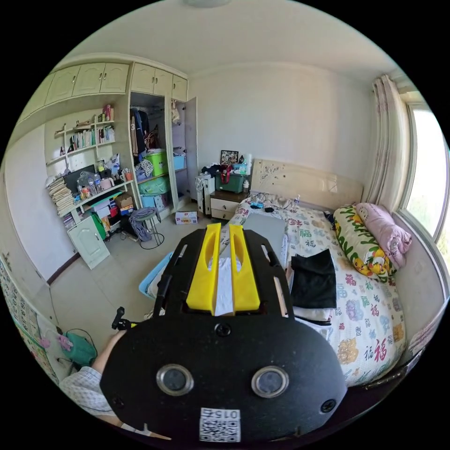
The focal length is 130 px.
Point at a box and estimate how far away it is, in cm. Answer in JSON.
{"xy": [186, 218], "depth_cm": 331.1}
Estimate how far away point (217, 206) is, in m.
3.110
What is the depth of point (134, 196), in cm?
256.3
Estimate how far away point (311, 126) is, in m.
2.024
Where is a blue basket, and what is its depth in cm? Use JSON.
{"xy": [144, 285], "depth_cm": 126.0}
